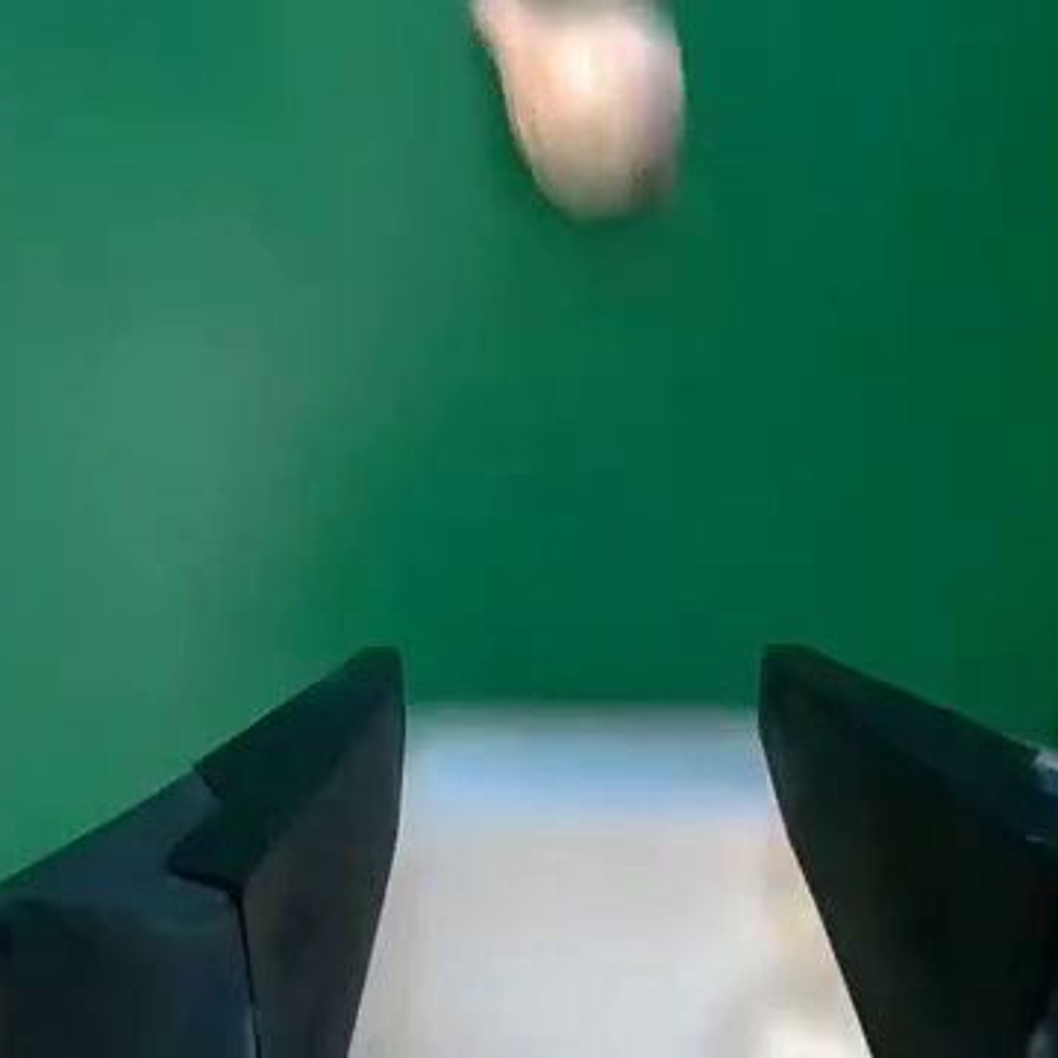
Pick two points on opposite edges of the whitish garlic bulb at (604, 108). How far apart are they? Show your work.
Actual size: about 4.1 cm
Edges: (506, 108), (683, 108)
Apparent size = 683 - 506 = 177 px
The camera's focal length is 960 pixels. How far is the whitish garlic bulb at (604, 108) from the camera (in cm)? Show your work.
Distance from the camera = focal length * actual size / apparent size = 960 * 4.1 / 177 = 22.2 cm
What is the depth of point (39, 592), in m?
0.239
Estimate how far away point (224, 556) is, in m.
0.245
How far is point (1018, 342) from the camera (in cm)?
27.0
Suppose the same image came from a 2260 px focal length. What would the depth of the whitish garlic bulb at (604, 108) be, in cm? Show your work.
Distance from the camera = focal length * actual size / apparent size = 2260 * 4.1 / 177 = 52.4 cm
